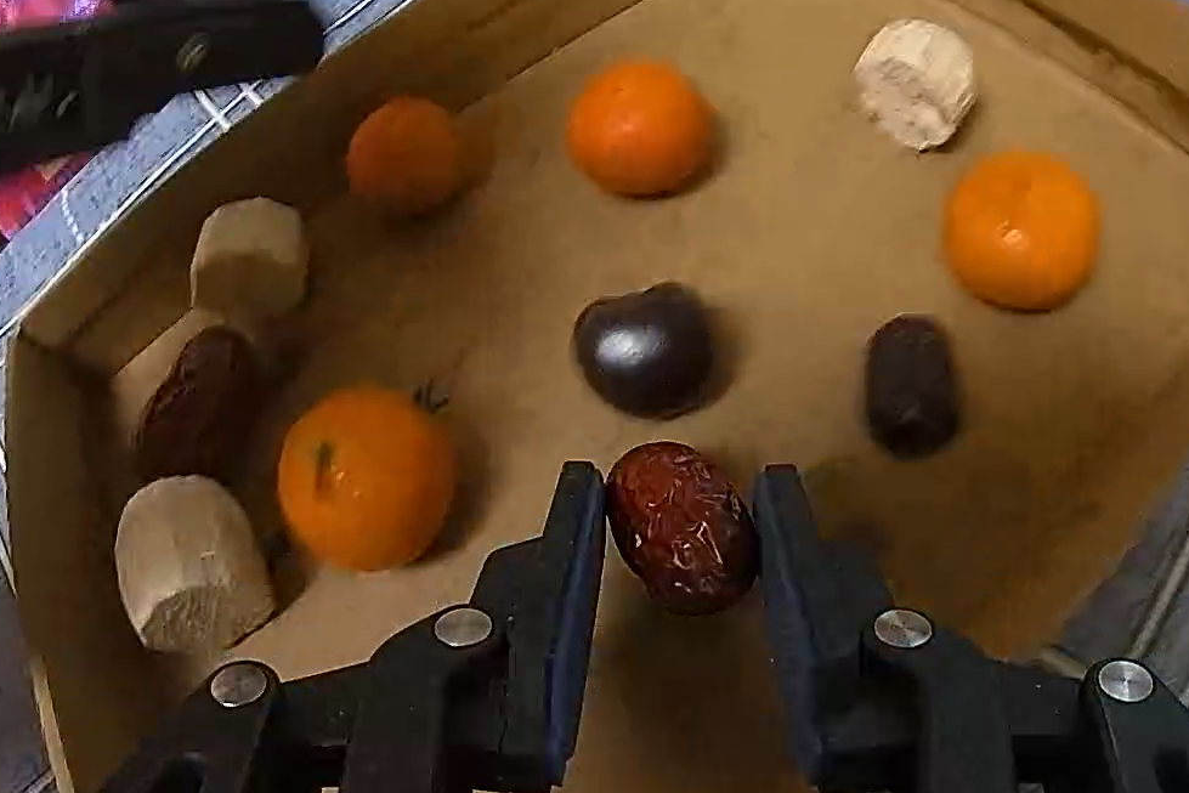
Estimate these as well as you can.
Q: Would a line sliding down from the top of the photo reach the red date before the dark round fruit at pixel (644, 347)? Answer in JSON.
A: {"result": "no"}
Q: Was the camera aimed too far right to have the shallow cardboard box at pixel (1143, 23) centred? Answer in JSON.
A: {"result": "no"}
